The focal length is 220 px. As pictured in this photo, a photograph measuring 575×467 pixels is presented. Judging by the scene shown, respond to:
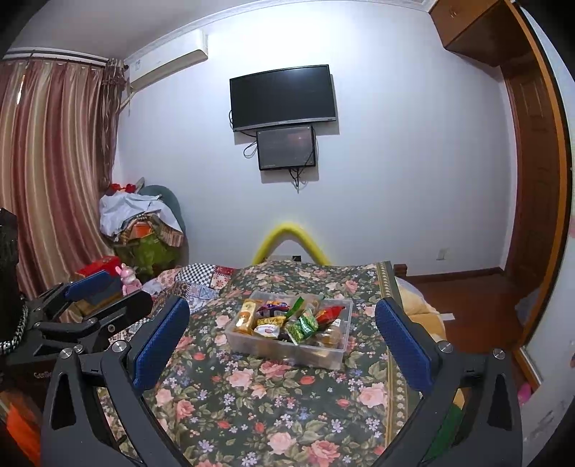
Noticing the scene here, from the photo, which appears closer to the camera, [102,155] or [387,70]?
[387,70]

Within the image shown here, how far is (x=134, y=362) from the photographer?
0.061 metres

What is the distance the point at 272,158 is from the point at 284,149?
0.344 ft

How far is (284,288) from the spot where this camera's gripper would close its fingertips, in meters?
0.589

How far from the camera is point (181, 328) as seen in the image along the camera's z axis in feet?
0.326

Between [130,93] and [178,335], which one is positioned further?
[130,93]

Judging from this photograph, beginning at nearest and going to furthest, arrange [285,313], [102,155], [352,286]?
[285,313], [352,286], [102,155]

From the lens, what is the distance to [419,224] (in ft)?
4.831

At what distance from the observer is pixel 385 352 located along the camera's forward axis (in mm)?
389

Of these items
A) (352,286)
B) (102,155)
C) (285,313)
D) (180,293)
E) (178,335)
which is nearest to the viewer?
(178,335)

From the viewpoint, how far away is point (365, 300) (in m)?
0.611

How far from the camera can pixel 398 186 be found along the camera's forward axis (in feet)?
4.657

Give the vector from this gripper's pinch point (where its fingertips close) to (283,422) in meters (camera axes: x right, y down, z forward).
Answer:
(0.003, 0.270, 0.148)

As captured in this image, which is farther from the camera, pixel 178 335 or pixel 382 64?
pixel 382 64

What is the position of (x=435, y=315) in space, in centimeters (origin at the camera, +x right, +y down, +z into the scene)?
(40.1, 20.1, 45.0)

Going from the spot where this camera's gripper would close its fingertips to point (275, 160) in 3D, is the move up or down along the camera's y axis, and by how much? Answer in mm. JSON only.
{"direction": "up", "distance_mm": 569}

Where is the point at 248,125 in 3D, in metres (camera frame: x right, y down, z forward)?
(-0.225, -0.797, 1.409)

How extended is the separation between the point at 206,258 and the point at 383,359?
1.764 meters

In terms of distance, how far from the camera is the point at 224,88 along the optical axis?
140.8 centimetres

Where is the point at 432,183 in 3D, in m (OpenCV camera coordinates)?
(1.138, -0.415, 1.350)

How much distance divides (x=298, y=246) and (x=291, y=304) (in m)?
1.166

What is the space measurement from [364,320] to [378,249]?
3.981 ft

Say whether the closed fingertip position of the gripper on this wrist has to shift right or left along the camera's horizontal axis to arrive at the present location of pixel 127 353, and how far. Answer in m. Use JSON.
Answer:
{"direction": "left", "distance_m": 0.062}

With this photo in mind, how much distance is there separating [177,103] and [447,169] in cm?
226.3

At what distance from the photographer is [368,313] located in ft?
1.776

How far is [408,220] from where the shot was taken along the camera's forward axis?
1482mm

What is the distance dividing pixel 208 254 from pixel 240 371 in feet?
5.179
